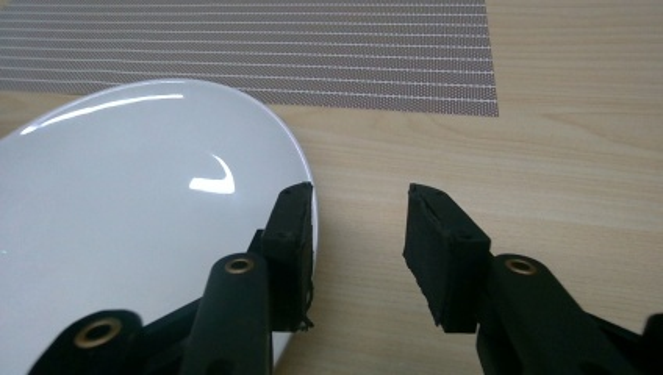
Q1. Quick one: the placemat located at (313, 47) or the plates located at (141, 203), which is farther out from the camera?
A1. The placemat.

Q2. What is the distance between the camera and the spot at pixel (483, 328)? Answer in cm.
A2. 7.3 cm.

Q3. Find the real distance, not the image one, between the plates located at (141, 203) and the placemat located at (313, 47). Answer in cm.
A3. 15.8 cm.

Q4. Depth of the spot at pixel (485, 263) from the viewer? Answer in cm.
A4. 7.3 cm.

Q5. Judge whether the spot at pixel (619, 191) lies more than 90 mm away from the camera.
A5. Yes.

